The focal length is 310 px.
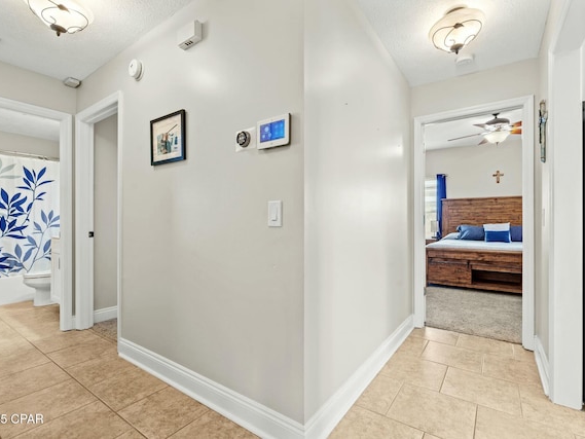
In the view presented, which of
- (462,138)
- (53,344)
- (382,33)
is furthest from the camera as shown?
(462,138)

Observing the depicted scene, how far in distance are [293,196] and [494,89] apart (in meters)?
2.41

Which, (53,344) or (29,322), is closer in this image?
(53,344)

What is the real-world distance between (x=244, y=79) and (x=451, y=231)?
602cm

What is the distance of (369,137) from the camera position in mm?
2121

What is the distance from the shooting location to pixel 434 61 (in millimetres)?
2590

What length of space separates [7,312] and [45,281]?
19.0 inches

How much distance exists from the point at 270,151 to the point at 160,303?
1.34m

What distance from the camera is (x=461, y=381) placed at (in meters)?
2.01

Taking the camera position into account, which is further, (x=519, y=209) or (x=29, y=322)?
(x=519, y=209)

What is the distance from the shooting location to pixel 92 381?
2038mm

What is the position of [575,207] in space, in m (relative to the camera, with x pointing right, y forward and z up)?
(1.59, 1.69, 0.07)

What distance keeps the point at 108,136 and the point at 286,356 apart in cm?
305

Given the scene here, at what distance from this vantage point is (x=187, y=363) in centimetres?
191

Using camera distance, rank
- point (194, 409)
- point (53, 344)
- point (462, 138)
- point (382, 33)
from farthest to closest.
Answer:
point (462, 138) → point (53, 344) → point (382, 33) → point (194, 409)

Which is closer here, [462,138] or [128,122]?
[128,122]

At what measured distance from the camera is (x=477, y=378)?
80.6 inches

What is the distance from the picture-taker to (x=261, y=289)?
1.55 m

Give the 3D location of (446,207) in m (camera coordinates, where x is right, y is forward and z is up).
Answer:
(3.30, 6.46, 0.26)

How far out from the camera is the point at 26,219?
13.9 feet

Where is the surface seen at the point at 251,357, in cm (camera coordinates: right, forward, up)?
(-21, 159, -72)

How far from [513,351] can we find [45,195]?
230 inches

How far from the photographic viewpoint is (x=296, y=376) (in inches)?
56.0
